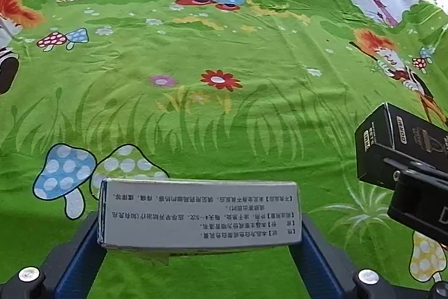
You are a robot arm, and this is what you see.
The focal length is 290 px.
Planning a pinch grasp on the white box located at (200, 213): how wide is it? 24 millimetres, roughly.
Find the distance between the bright green cartoon tablecloth located at (250, 118) and the white box located at (200, 213). Best guess: 187 millimetres.
